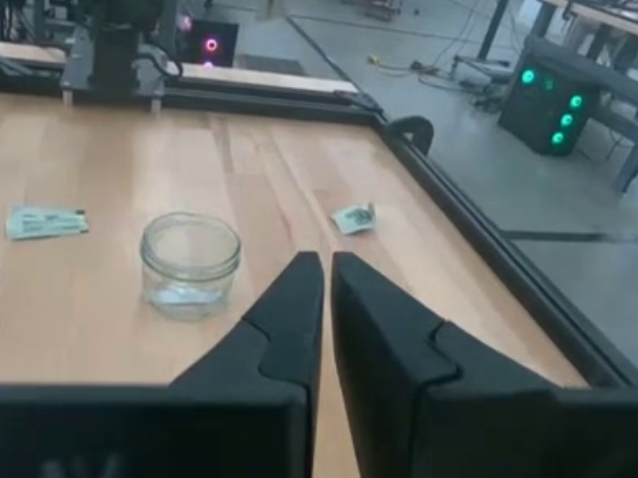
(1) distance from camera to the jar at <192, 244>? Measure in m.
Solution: 0.394 metres
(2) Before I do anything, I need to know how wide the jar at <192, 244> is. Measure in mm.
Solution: 66 millimetres
